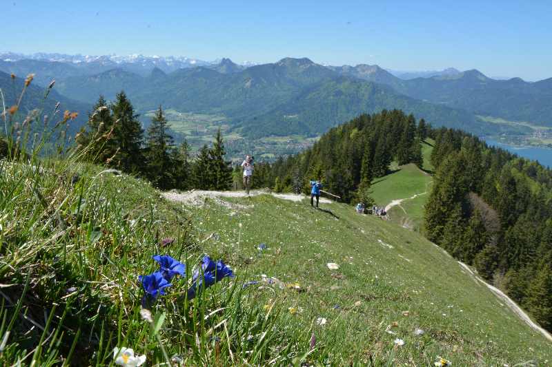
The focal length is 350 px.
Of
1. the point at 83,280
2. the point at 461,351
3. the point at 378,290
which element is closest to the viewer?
the point at 83,280

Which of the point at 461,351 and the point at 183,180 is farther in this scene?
the point at 183,180

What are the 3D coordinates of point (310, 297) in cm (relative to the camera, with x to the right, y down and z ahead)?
(73, 237, 722)

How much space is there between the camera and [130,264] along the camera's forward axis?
2.36 meters

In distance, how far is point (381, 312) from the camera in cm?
826

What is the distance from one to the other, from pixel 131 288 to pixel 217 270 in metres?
0.53

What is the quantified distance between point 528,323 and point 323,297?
34.9 meters

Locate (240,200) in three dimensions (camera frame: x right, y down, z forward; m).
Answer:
(-2.40, 1.16, 23.34)

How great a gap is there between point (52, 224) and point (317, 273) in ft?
28.1

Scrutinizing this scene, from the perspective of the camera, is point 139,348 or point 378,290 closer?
point 139,348

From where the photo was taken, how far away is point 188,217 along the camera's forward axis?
12.3m

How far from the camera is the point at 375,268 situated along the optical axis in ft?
48.5

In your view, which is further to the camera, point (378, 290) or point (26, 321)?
point (378, 290)

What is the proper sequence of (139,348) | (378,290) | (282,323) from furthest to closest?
(378,290), (282,323), (139,348)

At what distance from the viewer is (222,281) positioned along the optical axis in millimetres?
2672

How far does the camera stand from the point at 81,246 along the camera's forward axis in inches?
94.7

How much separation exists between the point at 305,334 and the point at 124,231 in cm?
170

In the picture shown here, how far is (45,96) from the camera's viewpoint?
2906 millimetres

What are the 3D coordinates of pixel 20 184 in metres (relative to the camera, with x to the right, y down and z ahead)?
(-1.91, 0.01, 2.59)

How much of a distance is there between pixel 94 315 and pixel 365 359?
8.14 feet

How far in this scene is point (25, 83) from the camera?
2.67 meters

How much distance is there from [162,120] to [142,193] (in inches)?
1816

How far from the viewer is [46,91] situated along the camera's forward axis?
2877 mm
